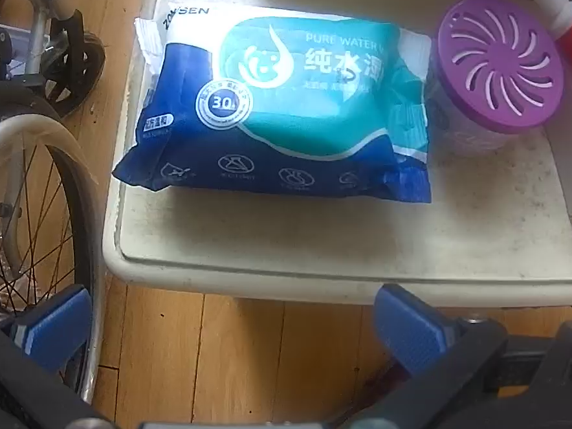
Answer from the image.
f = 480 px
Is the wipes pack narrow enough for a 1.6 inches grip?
No.
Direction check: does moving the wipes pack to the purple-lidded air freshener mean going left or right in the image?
Right.
